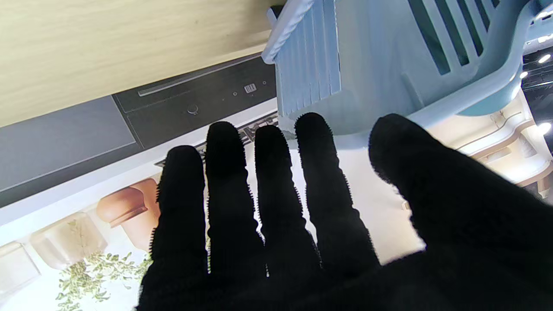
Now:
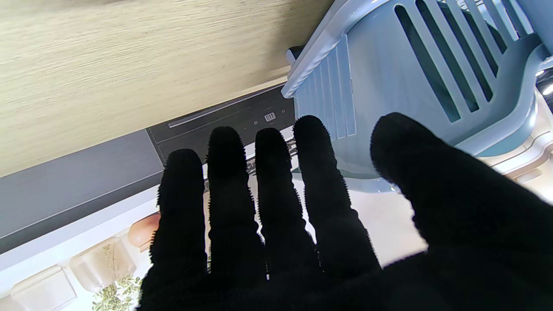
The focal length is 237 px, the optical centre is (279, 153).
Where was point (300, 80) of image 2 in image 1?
[281, 39]
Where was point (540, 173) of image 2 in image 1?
[509, 151]
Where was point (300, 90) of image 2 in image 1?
[281, 53]
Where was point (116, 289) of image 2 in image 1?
[85, 266]
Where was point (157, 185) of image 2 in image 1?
[127, 158]
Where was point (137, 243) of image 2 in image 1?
[107, 218]
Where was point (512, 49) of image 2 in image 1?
[505, 3]
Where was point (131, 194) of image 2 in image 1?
[98, 167]
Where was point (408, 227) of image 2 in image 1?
[384, 202]
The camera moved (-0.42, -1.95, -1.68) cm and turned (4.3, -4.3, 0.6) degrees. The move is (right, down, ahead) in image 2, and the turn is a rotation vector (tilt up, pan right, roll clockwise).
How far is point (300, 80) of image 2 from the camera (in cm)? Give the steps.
In image 1: (281, 39)
Lens distortion: small
With the camera's turn undone = (281, 39) rotated by (-4.3, 4.3, -0.6) degrees = (297, 60)
Shift in y = 60 − 80 = -20 px
Pixels from centre = 60 − 153 = -93 px
Depth = (focal length × move down − pixels from centre × move ahead) / shift = (237 × (-1.95) − (-93) × (-1.68)) / (-20) = (-462.15 − 156.24) / (-20) = -618.39 / (-20) = 30.9 cm
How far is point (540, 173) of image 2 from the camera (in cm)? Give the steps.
In image 1: (509, 151)
Lens distortion: too large to triangulate
Depth by eye ≈ 76.5 cm
